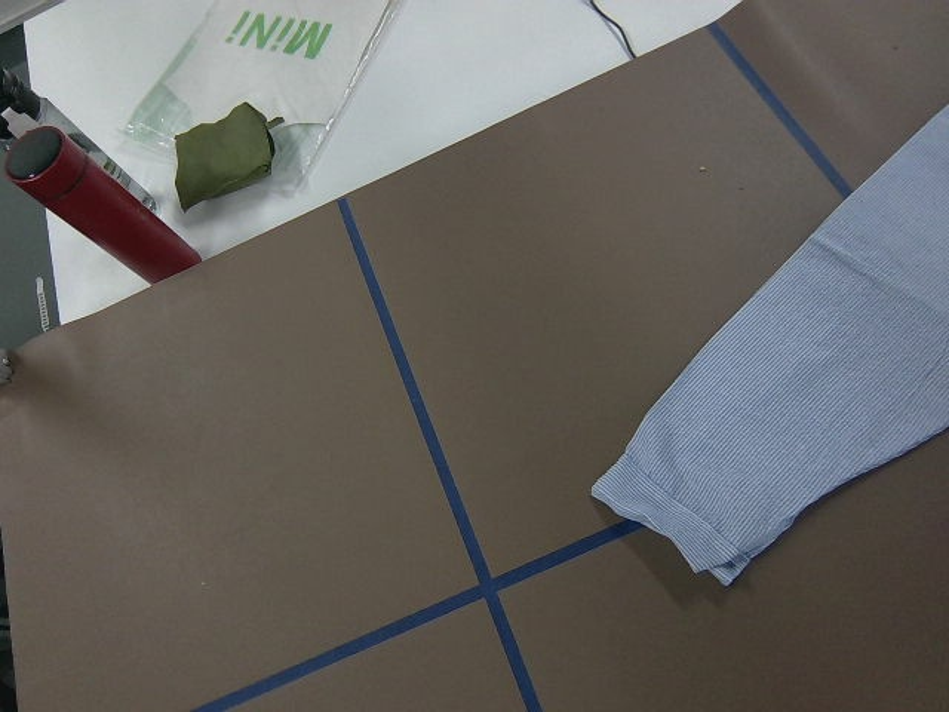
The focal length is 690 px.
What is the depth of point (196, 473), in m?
0.60
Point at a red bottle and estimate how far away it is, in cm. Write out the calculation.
Location: (48, 163)
Edges: (82, 232), (121, 185)
Size in the image = √((121 − 82)² + (232 − 185)²) = 61 px
True size ≈ 5.9 cm
Depth = focal length × true size / size in the image = 690 × 5.9 / 61 = 66.7 cm
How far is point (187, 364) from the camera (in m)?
0.65
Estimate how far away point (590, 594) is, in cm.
50.1
